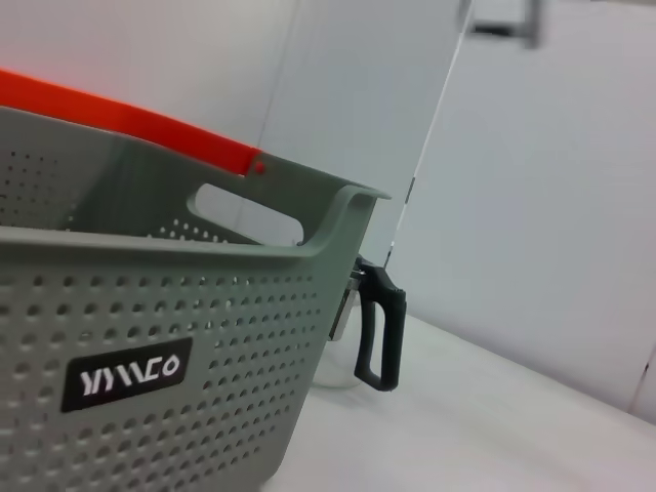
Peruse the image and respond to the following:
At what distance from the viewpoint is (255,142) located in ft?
2.113

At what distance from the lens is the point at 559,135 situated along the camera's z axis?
2.817ft

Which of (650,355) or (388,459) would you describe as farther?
(650,355)

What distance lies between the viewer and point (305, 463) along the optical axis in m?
0.434

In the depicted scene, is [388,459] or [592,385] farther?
[592,385]

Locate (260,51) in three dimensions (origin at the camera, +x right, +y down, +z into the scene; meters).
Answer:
(-0.058, -0.192, 0.605)

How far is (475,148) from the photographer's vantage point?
914 millimetres

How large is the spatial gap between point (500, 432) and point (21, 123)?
1.607 ft

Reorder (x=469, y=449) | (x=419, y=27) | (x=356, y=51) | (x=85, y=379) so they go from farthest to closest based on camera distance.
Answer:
(x=419, y=27)
(x=356, y=51)
(x=469, y=449)
(x=85, y=379)

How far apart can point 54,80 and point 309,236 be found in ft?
0.715

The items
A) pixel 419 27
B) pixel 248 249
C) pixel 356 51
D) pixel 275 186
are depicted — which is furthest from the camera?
pixel 419 27

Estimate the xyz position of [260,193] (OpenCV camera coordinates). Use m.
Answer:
(-0.044, -0.041, 0.449)

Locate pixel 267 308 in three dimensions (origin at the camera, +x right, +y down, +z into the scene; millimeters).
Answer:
(-27, 28, 306)

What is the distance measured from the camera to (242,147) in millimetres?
462

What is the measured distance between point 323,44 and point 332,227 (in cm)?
41.3

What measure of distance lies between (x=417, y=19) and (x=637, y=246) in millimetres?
408

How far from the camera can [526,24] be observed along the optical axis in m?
0.875

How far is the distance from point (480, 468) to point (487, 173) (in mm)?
503

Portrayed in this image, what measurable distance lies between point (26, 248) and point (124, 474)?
4.64 inches

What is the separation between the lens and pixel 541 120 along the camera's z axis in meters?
0.868

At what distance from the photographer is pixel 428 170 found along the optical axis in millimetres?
948

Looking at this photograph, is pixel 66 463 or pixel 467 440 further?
pixel 467 440

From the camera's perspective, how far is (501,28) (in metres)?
0.891
